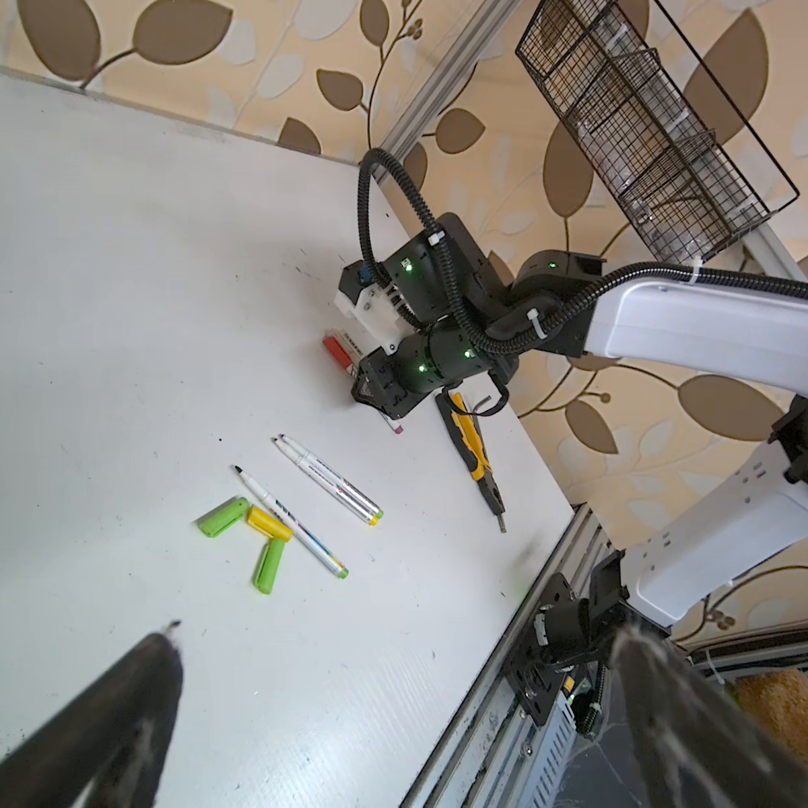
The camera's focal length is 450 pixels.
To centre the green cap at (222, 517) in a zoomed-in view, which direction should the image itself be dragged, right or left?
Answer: right
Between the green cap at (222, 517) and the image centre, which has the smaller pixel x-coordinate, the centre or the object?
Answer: the object
